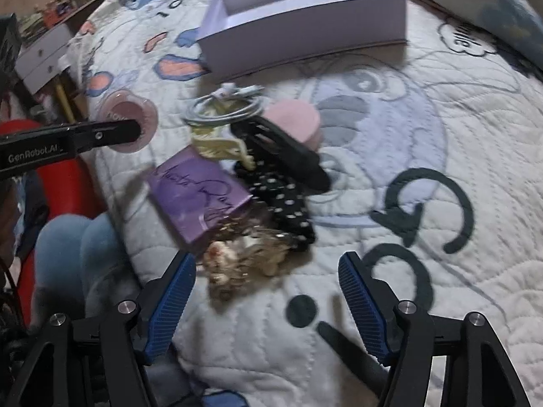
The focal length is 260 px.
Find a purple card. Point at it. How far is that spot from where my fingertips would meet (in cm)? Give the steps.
Where the fingertips would meet: at (270, 257), depth ≈ 12.9 cm
Purple card: at (192, 189), depth ≈ 17.1 cm
Forward = object depth − fingertip depth = 17.1 − 12.9 = 4.2 cm
Right of the fingertips ≈ -5.3 cm
Down from the fingertips ≈ -3.4 cm
Straight-line distance = √(forward² + right² + down²) = √(4.2² + (-5.3)² + (-3.4)²) = 7.6 cm
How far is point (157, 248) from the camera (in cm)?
17.2
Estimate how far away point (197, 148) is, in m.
0.20
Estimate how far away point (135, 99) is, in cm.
18.2
